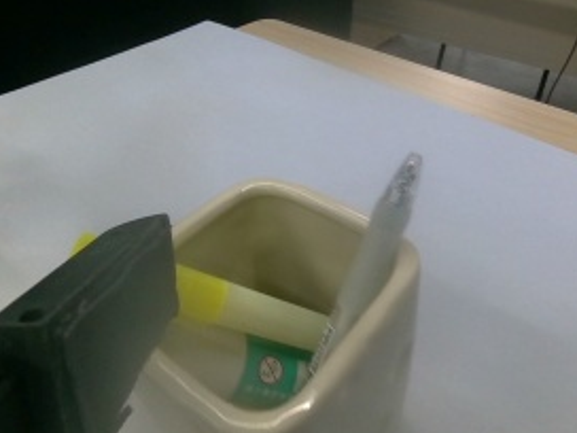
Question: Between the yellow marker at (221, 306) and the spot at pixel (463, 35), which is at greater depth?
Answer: It's the spot at pixel (463, 35).

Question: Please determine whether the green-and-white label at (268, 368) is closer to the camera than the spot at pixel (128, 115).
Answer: Yes

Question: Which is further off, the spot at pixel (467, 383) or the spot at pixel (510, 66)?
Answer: Looks like the spot at pixel (510, 66).

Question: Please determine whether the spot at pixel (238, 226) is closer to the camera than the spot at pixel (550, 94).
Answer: Yes

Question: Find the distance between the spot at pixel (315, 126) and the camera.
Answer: 40.4 centimetres, roughly.

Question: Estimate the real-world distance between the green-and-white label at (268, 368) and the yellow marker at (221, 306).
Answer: Best guess: 3.4 centimetres.

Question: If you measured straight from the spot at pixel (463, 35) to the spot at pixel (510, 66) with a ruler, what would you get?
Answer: 56.9 centimetres

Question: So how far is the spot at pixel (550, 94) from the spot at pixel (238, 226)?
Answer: About 179.1 centimetres, straight-line.

